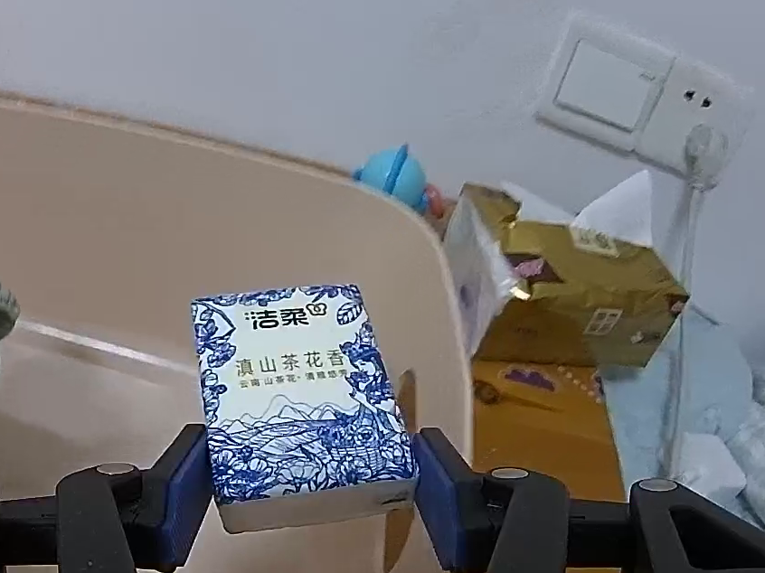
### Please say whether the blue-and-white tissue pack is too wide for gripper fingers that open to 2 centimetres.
yes

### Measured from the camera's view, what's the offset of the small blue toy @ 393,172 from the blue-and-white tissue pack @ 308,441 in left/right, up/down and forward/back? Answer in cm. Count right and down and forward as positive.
4.9, -10.3, 28.1

